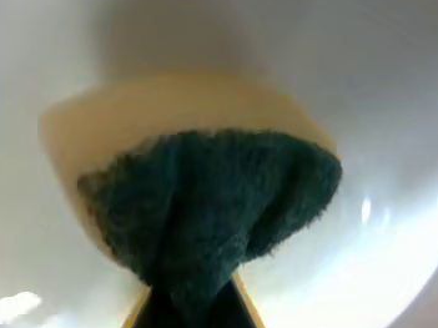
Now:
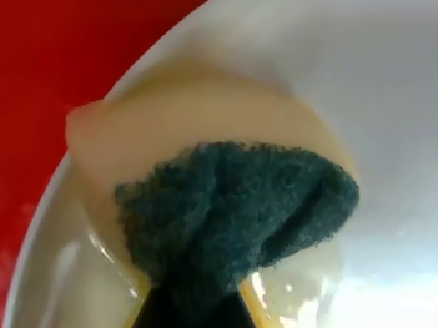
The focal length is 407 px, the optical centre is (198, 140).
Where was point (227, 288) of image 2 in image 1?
on the gripper
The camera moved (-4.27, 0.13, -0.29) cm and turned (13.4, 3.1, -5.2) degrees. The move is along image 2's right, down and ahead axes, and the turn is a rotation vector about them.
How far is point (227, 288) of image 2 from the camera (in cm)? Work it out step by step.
Match in image 1: it moves with the camera, so can't triangulate
Estimated depth ≈ 8.1 cm
